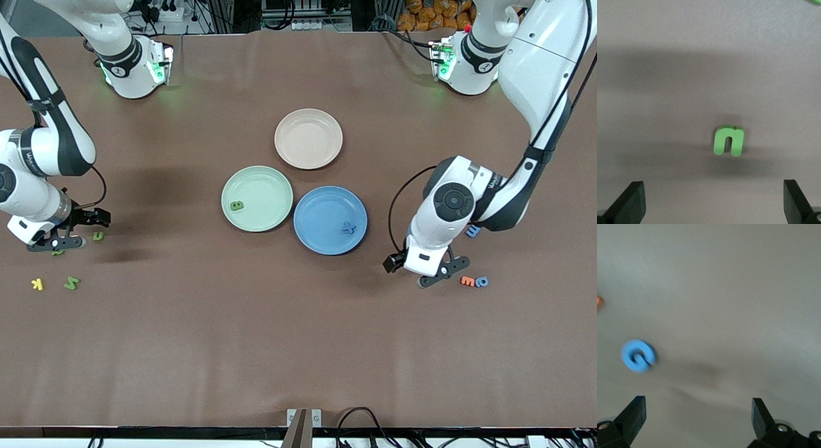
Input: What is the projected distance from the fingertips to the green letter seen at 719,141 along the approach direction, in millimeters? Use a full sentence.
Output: The fingertips would come level with the green letter seen at 719,141 after a forward move of 29 mm.
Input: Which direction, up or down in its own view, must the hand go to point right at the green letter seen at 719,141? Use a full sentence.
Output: For the jaws to point directly at the green letter seen at 719,141, the camera frame direction is up.
